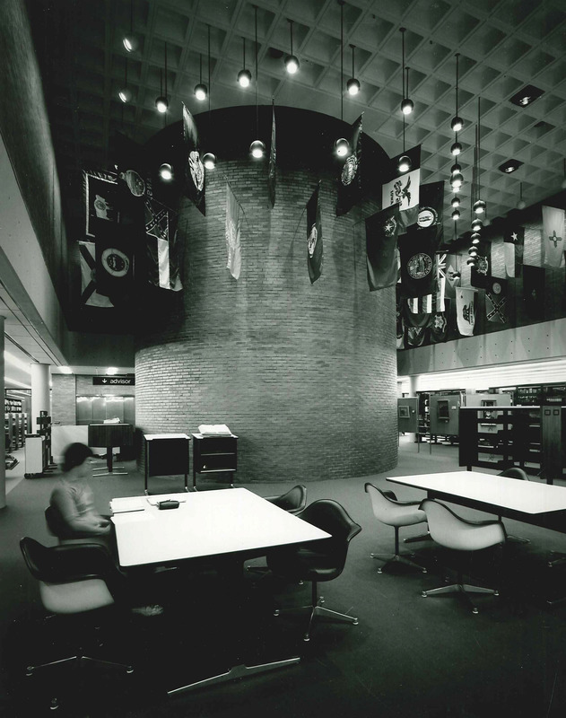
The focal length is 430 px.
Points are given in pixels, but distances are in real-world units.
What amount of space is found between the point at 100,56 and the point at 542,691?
9877mm

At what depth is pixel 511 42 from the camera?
7.33 m

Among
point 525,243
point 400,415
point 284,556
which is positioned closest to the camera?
point 284,556

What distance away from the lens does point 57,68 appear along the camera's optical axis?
296 inches

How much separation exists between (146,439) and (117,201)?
4386mm

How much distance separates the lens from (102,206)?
7.34 m

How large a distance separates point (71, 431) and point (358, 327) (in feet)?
29.4

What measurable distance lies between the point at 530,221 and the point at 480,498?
12235 millimetres

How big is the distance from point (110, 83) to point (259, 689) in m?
9.47

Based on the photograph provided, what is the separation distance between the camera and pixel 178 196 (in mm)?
9930

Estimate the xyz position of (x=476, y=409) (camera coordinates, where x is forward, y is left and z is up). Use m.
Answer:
(7.98, -3.61, -0.94)

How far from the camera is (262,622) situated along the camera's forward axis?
3.40 metres

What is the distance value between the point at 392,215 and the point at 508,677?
6907 mm

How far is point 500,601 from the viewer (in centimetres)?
372

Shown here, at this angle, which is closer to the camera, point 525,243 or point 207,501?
point 207,501

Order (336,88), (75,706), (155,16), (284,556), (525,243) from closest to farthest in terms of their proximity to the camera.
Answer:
(75,706) → (284,556) → (155,16) → (336,88) → (525,243)

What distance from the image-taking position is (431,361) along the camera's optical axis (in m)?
18.0

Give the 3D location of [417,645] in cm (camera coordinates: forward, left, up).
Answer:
(305, -96, -204)

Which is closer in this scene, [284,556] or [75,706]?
[75,706]

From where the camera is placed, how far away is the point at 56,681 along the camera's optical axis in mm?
2688

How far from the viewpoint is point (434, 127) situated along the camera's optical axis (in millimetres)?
9438

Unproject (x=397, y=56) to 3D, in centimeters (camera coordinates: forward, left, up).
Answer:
(755, -202, 533)

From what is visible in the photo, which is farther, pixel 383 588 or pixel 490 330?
pixel 490 330
